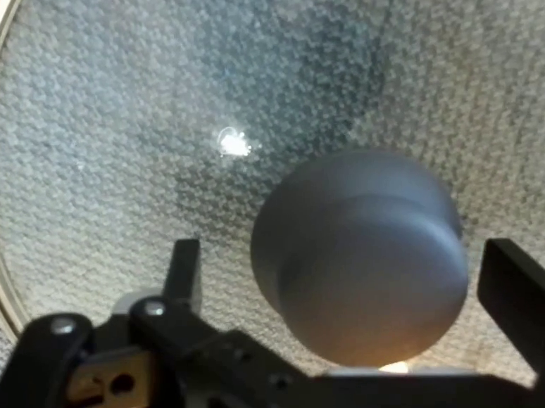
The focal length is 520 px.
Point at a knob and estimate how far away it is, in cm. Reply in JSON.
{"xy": [373, 272], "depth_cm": 13.5}
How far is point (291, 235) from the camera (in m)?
0.141
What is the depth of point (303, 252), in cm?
13.7
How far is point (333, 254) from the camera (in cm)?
13.5
